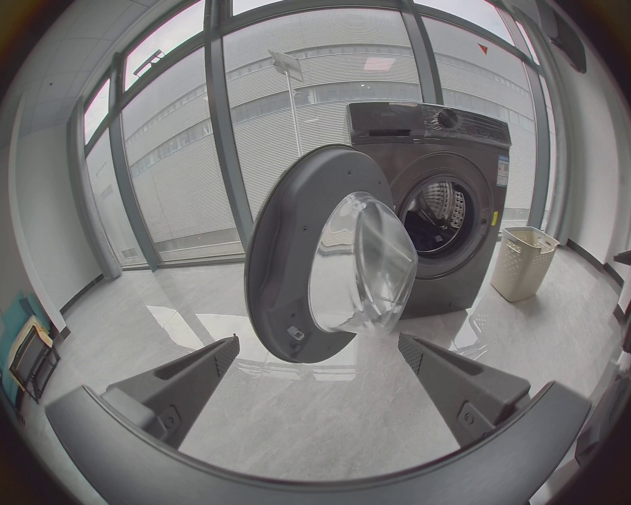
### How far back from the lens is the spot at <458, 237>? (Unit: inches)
Approx. 22in

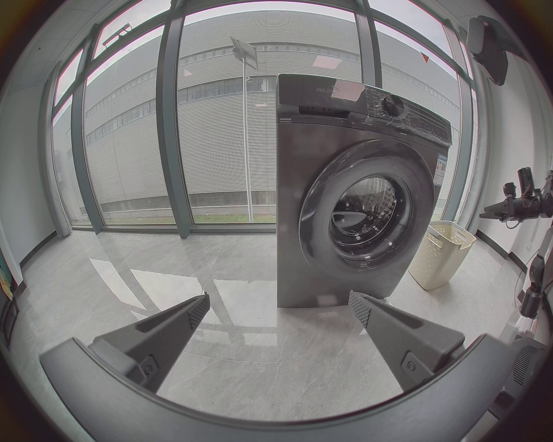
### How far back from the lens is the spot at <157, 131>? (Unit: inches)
Approx. 30in

